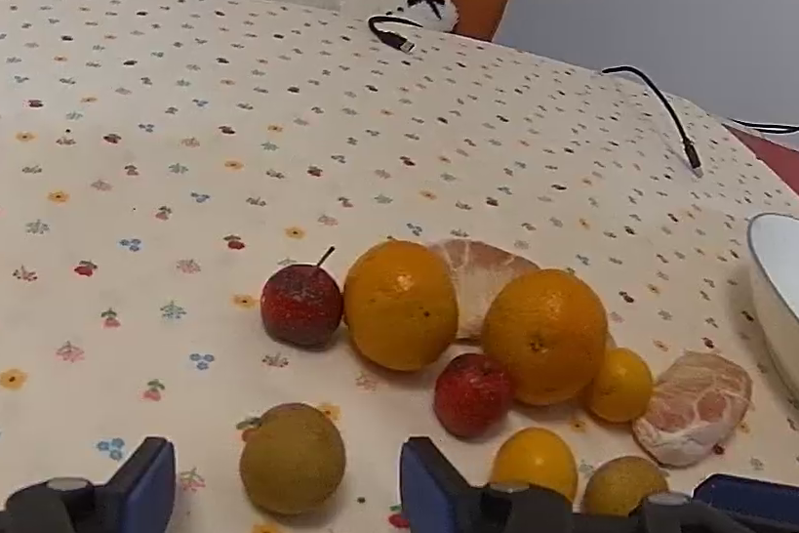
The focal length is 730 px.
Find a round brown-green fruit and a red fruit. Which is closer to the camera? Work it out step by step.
Round brown-green fruit: pixel (291, 459), depth ≈ 16.5 cm
Red fruit: pixel (475, 385), depth ≈ 20.5 cm
Compare the depths: 16.5 < 20.5
Answer: round brown-green fruit
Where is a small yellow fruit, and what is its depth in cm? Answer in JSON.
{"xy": [535, 455], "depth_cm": 18.6}
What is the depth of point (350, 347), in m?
0.23
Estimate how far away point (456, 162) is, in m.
0.36
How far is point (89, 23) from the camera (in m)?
0.40
